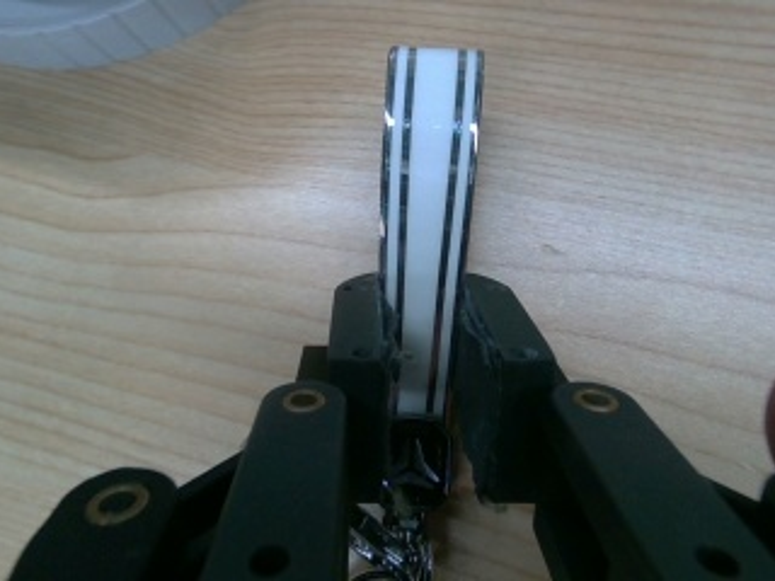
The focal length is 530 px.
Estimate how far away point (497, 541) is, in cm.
10.6
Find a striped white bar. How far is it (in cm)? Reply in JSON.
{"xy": [432, 93], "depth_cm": 8.1}
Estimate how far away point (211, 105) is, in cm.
12.9
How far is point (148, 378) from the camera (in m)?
0.125
